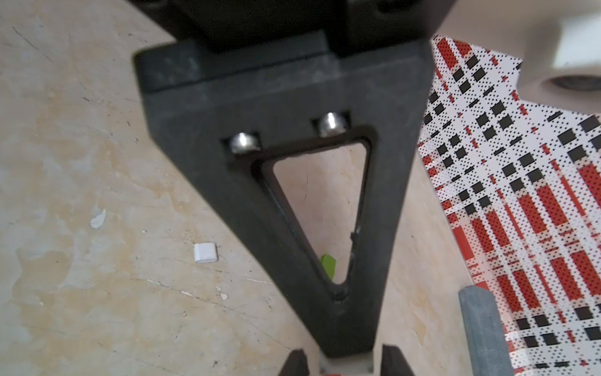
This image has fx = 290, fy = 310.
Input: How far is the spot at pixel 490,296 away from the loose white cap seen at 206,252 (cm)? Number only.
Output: 46.8
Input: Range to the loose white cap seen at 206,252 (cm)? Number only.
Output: 29.1
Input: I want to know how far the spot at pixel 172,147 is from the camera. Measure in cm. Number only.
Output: 7.1
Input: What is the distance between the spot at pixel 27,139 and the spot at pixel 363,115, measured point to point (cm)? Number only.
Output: 31.2
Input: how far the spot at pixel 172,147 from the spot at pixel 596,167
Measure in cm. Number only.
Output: 59.7
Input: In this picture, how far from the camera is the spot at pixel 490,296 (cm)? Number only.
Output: 45.8
